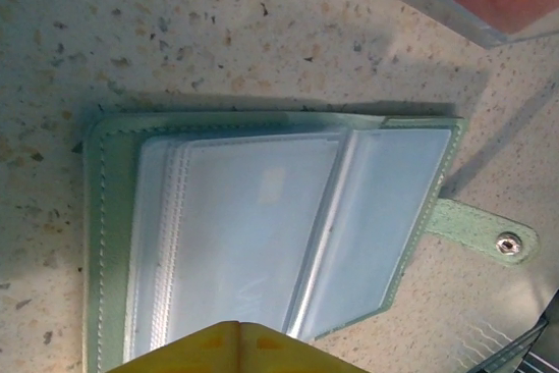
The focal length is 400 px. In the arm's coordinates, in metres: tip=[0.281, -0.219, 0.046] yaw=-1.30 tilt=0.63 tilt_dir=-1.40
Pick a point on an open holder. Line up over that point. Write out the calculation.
Open holder: pixel (264, 251)
Going straight down, the gripper lands at: (187, 285)
Gap right in the picture ≈ 0.027 m
Gap up in the picture ≈ 0.001 m
Picture right, in the arm's axes = (cos(yaw), sin(yaw)) = (cos(-1.30), sin(-1.30)) = (0.267, -0.964)
Picture up, in the arm's axes = (-sin(yaw), cos(yaw)) = (0.964, 0.267)
Move = gap right × picture right + gap up × picture up = 0.027 × (0.267, -0.964) + 0.001 × (0.964, 0.267) = (0.008, -0.026) m
Target = tip + move = (0.281, -0.219) + (0.008, -0.026) = (0.289, -0.245) m
Distance to move = √(0.008² + (-0.026)²) = 0.027 m
Lined up before the move (within 0.02 m)? 0.027 ≥ 0.02, so no
